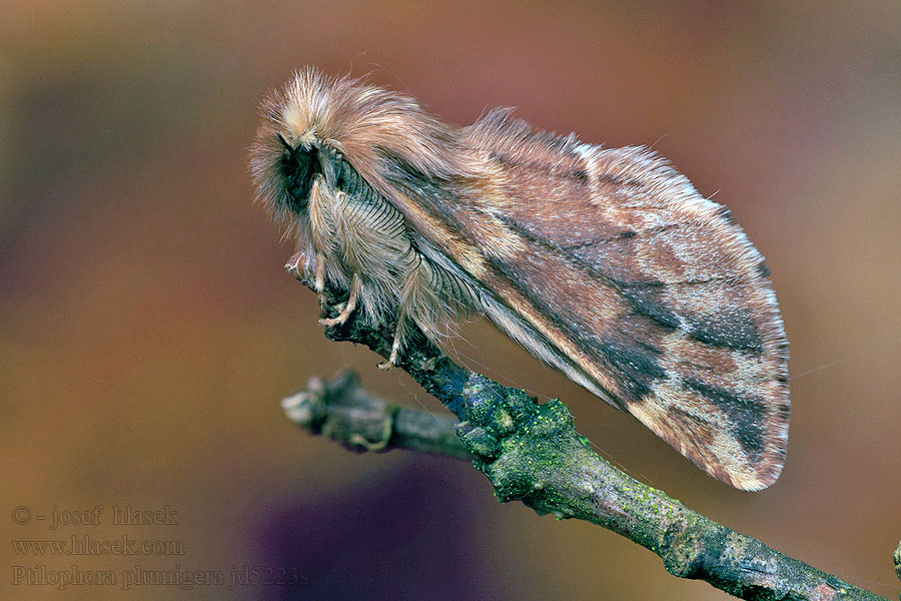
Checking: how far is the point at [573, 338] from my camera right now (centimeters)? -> Seen from the camera, the point at [573, 338] lies at a depth of 2.8 centimeters.
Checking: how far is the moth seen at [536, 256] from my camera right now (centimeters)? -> Seen from the camera, the moth seen at [536, 256] lies at a depth of 2.8 centimeters.
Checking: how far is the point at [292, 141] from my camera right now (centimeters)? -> Seen from the camera, the point at [292, 141] lies at a depth of 2.9 centimeters.
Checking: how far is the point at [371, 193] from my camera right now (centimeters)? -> Seen from the camera, the point at [371, 193] lies at a depth of 2.9 centimeters.
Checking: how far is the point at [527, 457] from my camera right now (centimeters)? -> Seen from the camera, the point at [527, 457] lies at a depth of 2.5 centimeters.
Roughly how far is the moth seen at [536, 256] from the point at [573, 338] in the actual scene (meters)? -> The segment joining the moth seen at [536, 256] and the point at [573, 338] has a length of 0.003 meters.
